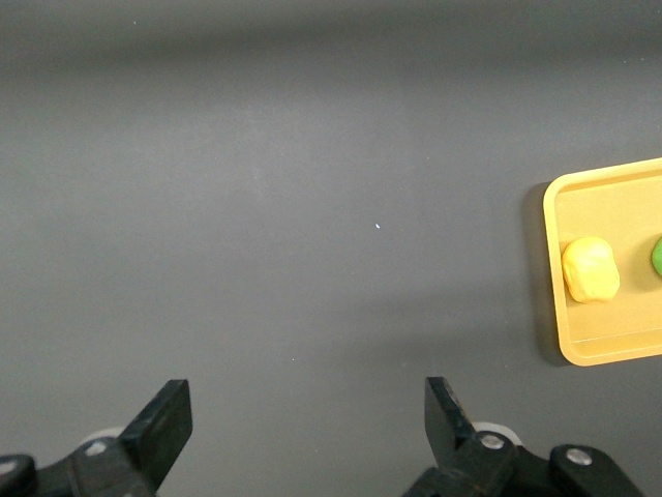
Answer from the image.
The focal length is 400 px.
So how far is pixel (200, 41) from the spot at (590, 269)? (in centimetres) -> 59.2
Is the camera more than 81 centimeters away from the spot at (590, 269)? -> No.
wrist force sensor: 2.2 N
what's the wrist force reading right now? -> 2.2 N
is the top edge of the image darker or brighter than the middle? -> darker
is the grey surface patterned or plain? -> plain, with a few tiny specks
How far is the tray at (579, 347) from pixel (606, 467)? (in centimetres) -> 54.6
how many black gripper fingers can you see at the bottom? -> two
